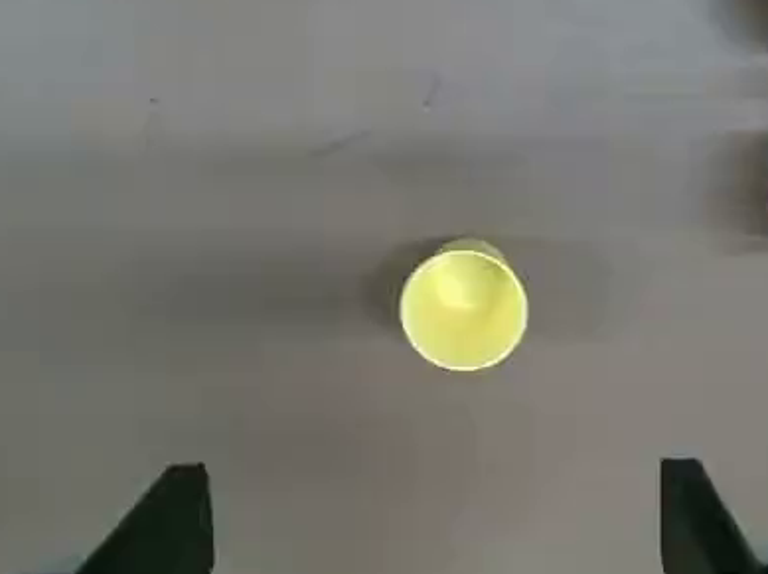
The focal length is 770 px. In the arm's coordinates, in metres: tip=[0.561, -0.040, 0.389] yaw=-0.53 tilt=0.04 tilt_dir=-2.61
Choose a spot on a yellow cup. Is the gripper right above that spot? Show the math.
Yellow cup: pixel (464, 304)
Spot straight below the gripper: (485, 191)
Offset right in the image ≈ -0.012 m
Offset up in the image ≈ -0.063 m
Image right, in the arm's axes = (cos(yaw), sin(yaw)) = (cos(-0.53), sin(-0.53)) = (0.863, -0.506)
Image up, in the arm's axes = (-sin(yaw), cos(yaw)) = (0.506, 0.863)
Move = offset right × image right + offset up × image up = -0.012 × (0.863, -0.506) + (-0.063) × (0.506, 0.863) = (-0.042, -0.048) m
Target = tip + move = (0.561, -0.040) + (-0.042, -0.048) = (0.519, -0.088) m
Length of the move = √((-0.042)² + (-0.048)²) = 0.064 m
Lined up (within 0.02 m)? 0.064 ≥ 0.02, so no
